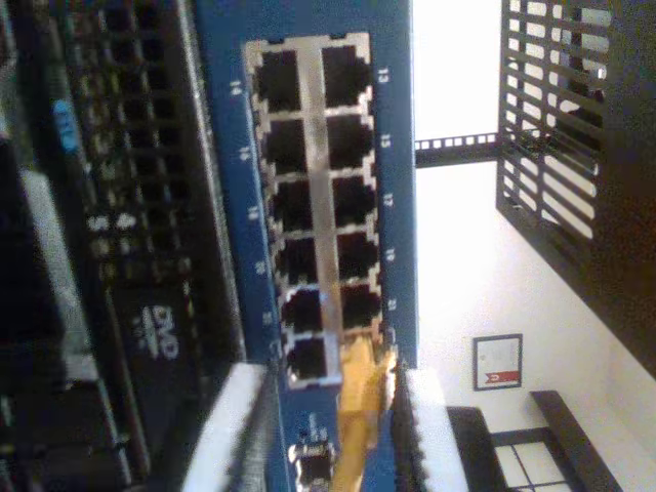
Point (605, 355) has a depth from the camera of 2732 millimeters.
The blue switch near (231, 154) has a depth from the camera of 137 millimeters.
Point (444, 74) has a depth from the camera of 2501 millimeters.
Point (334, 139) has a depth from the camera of 140 millimeters.
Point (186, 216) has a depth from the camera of 132 millimeters.
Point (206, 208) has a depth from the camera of 132 millimeters.
